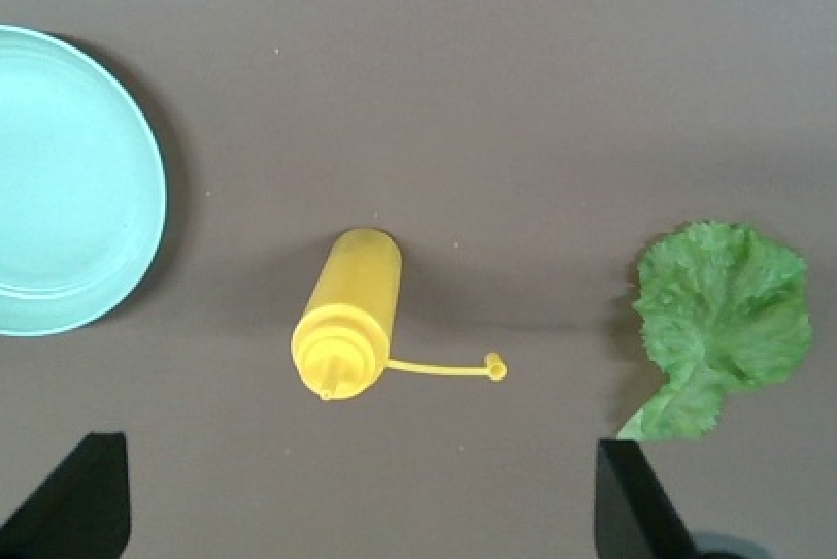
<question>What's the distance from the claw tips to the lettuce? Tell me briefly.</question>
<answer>Roughly 408 mm.</answer>
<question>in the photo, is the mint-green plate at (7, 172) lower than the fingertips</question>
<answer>No.</answer>
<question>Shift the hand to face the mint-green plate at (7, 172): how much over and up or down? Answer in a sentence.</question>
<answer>The offset is 249 mm to the left and 16 mm up.</answer>
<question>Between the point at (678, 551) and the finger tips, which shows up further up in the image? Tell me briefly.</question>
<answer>The finger tips are further up in the image.</answer>
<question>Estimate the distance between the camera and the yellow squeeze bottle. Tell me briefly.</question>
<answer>Depth: 375 mm.</answer>
